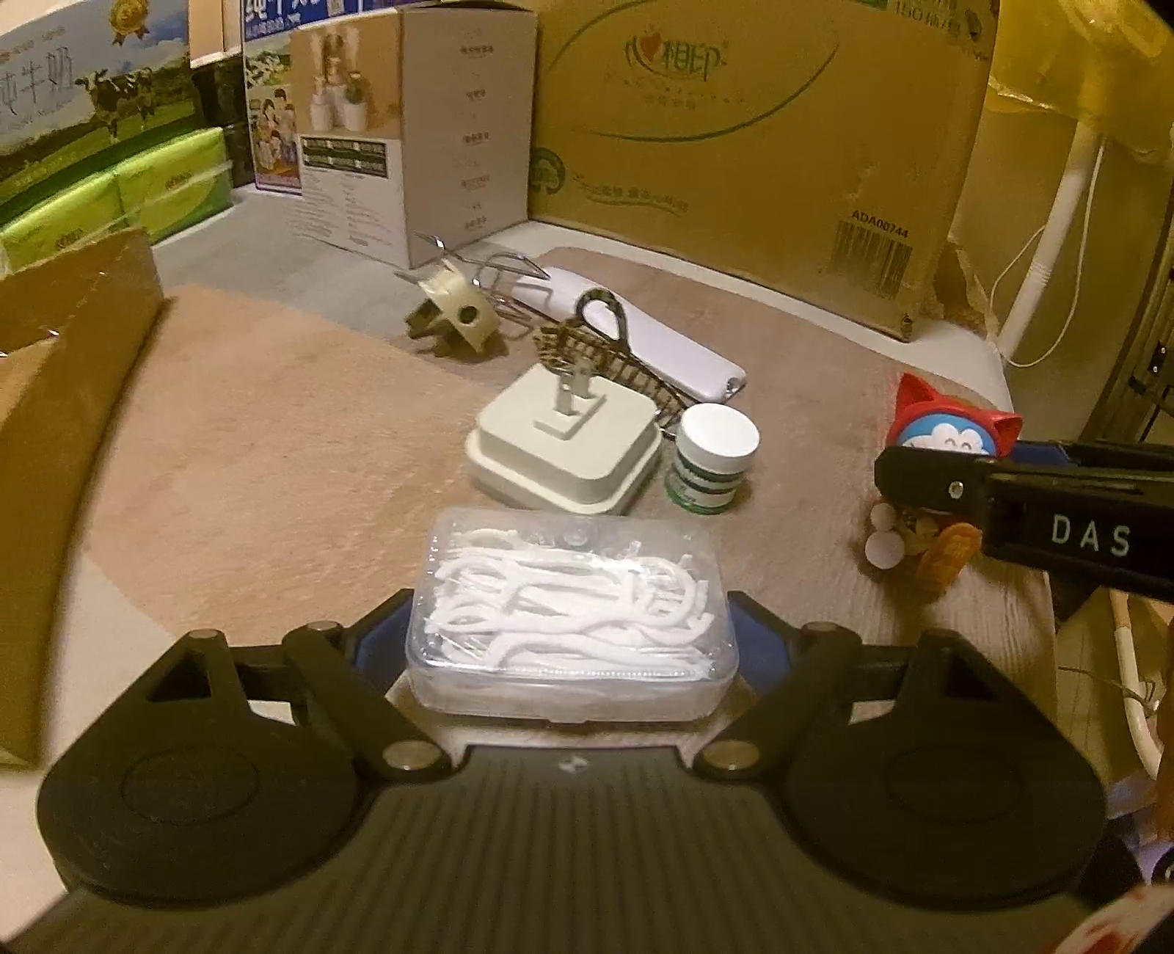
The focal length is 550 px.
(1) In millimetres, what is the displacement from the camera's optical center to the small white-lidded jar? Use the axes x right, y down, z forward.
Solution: (53, -11, 197)
